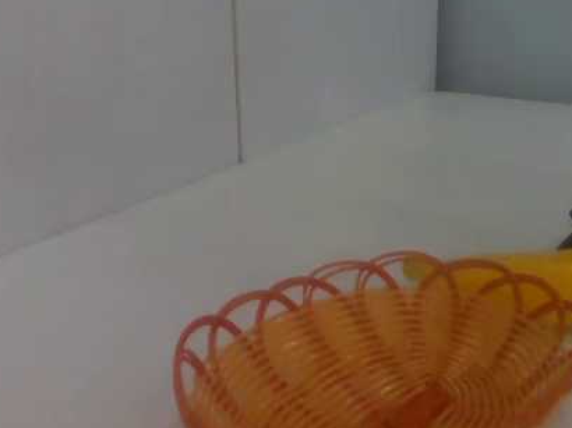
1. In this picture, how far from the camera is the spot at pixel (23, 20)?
498 mm.
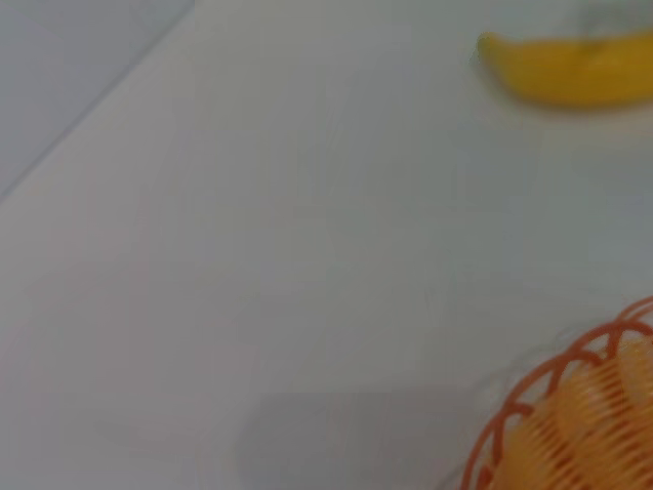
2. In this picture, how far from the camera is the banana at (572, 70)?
371 mm.
